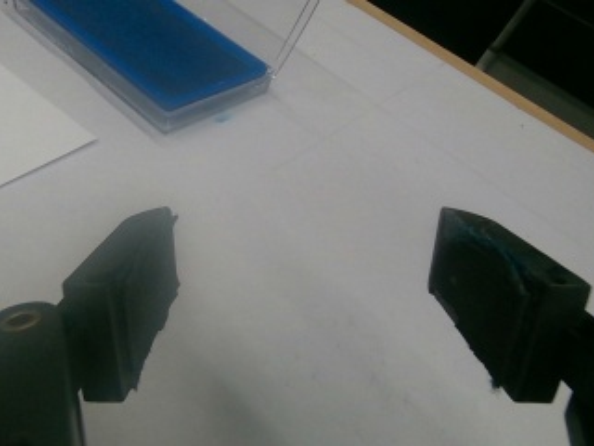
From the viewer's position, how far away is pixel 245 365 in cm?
14.4

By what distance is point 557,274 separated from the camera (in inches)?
2.82

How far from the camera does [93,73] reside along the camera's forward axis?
21.5 cm

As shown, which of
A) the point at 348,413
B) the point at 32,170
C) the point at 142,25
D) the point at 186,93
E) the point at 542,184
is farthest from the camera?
the point at 542,184

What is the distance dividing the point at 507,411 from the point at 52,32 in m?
0.296

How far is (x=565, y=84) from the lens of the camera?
1.462 meters

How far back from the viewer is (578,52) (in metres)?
1.402

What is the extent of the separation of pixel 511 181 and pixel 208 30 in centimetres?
23.0

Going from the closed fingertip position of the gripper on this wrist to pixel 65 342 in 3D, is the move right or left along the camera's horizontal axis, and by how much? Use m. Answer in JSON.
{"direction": "left", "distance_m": 0.037}

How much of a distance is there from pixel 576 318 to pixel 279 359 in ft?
0.333

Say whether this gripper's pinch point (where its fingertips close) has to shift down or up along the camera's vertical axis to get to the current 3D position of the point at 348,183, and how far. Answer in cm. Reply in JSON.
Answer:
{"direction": "up", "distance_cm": 2.9}

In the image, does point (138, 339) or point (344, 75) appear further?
point (344, 75)

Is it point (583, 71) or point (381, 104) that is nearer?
point (381, 104)

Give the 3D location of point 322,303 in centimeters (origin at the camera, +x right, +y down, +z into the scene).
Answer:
(1.0, 3.4, 17.1)

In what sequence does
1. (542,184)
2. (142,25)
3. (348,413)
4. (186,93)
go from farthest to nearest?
(542,184)
(142,25)
(186,93)
(348,413)

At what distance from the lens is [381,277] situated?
19.2 cm

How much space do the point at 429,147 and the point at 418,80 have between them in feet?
0.320

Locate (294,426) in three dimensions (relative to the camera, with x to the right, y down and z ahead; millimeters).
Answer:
(-1, 68, 136)

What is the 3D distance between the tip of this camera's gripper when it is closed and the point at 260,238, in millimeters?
72

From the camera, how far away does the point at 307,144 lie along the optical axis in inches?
9.49

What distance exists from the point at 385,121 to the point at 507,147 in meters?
0.108

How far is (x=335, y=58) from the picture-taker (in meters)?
0.329

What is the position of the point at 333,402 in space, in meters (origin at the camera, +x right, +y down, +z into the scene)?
(0.013, 0.064, 0.146)

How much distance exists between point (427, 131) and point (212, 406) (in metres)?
0.245

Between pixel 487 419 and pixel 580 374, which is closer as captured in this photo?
pixel 580 374

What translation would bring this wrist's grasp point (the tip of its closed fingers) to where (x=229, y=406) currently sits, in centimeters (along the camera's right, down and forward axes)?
(-2.4, 5.4, 2.0)

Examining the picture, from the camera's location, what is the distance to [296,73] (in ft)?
0.958
